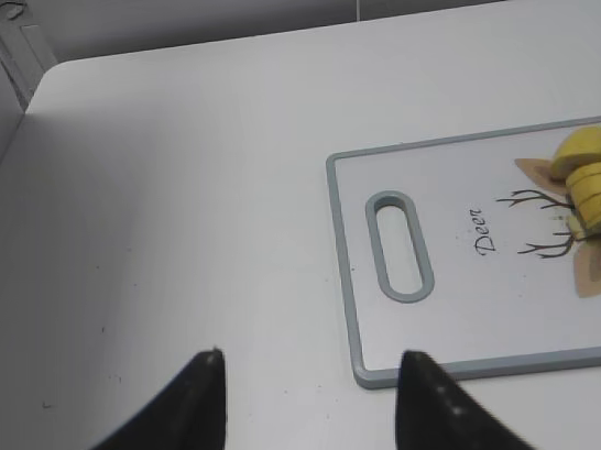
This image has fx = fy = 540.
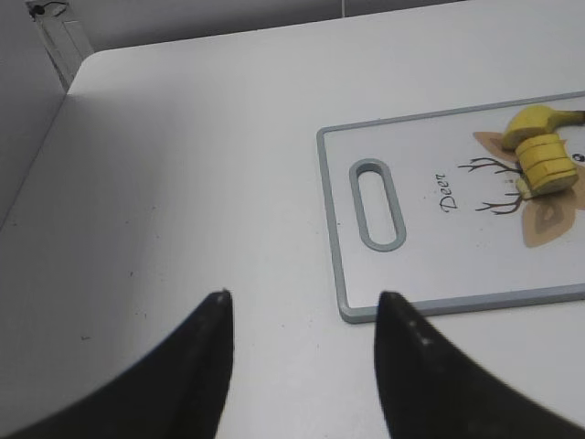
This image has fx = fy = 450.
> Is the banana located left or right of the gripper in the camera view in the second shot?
right
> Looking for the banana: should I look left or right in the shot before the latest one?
right
